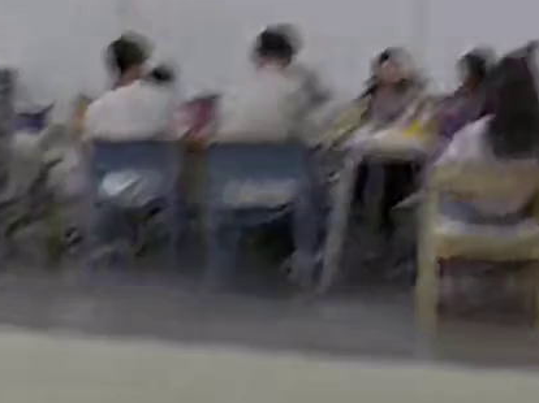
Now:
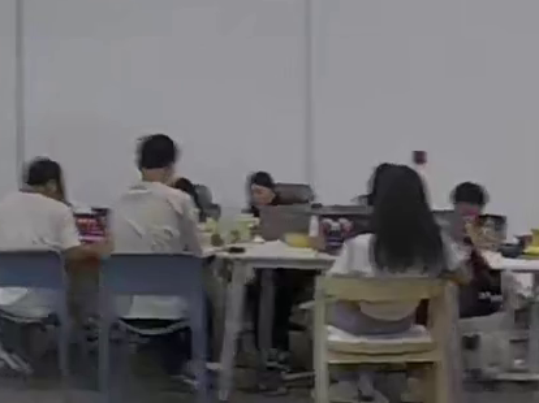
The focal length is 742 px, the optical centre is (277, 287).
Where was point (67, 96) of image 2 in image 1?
out of view
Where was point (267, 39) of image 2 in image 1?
out of view
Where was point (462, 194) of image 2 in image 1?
out of view
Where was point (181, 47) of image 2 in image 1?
out of view
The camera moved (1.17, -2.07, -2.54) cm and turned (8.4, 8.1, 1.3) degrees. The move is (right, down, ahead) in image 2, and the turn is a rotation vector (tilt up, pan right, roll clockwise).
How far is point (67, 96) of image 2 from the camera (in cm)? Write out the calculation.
Same point in image 1: out of view, so can't triangulate
Depth by eye ≈ 626.1 cm
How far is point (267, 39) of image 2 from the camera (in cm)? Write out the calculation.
Same point in image 1: out of view, so can't triangulate
Depth by eye ≈ 600.7 cm
